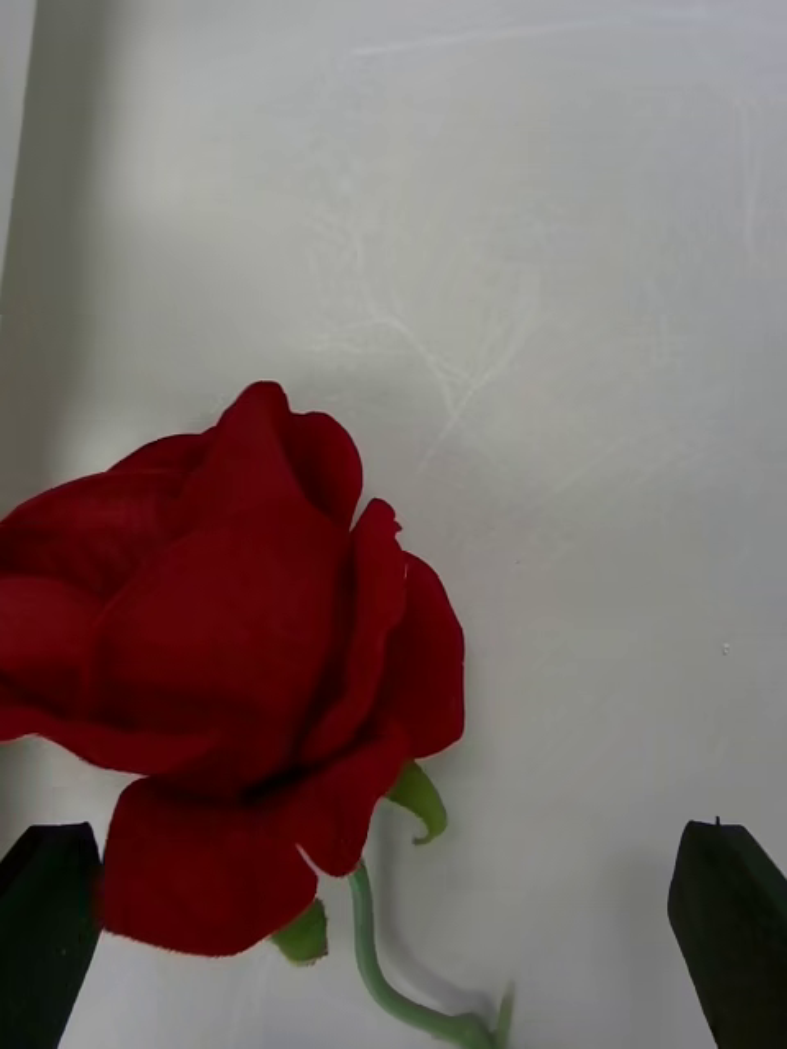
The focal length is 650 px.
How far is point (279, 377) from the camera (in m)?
0.15
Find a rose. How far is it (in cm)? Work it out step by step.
Pixel: (228, 672)
Endpoints: (111, 468), (342, 876)
Size in the image = √((342 − 111)² + (876 − 468)²) = 469 px
Real size ≈ 6.8 cm
Depth = focal length × real size ÷ size in the image = 650 × 6.8 ÷ 469 = 9.4 cm
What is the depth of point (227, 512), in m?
0.10
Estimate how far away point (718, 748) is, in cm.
14.2
